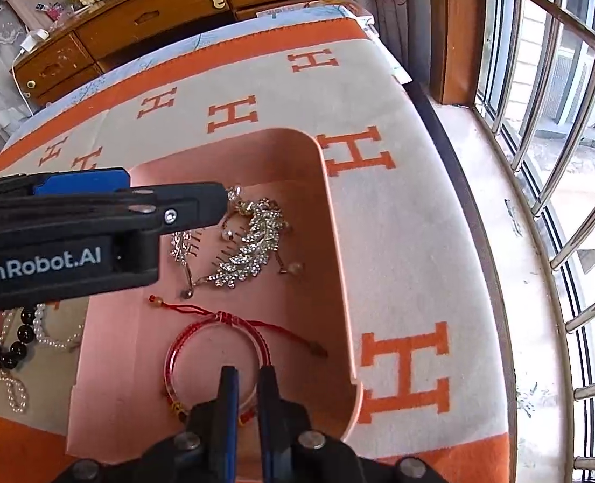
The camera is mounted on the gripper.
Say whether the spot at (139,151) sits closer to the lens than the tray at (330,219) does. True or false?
False.
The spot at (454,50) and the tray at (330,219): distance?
29.6 inches.
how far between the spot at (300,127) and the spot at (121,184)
5.5 inches.
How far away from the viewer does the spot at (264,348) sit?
6.1 inches.
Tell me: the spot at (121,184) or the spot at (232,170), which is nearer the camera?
The spot at (121,184).
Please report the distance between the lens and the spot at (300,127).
9.8 inches.
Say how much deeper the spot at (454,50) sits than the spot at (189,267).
17.0 inches.
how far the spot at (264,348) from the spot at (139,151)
9.0 inches.
